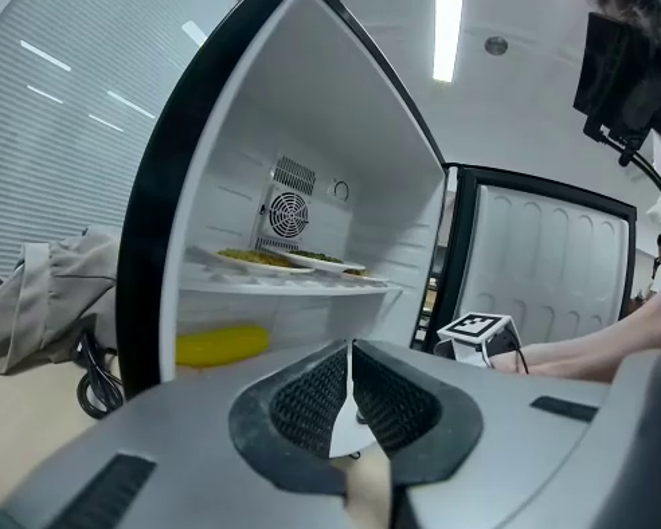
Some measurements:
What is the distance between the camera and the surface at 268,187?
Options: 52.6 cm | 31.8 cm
31.8 cm
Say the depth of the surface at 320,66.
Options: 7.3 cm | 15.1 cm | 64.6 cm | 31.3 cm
15.1 cm
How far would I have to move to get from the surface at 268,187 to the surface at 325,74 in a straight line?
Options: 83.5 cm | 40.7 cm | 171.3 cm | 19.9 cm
19.9 cm
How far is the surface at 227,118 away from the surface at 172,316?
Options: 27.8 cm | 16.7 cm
27.8 cm
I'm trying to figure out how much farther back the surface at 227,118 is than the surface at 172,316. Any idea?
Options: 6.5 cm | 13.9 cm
13.9 cm
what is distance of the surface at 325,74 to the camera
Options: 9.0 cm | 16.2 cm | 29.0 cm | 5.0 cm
16.2 cm
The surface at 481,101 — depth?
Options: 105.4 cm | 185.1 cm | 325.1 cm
185.1 cm
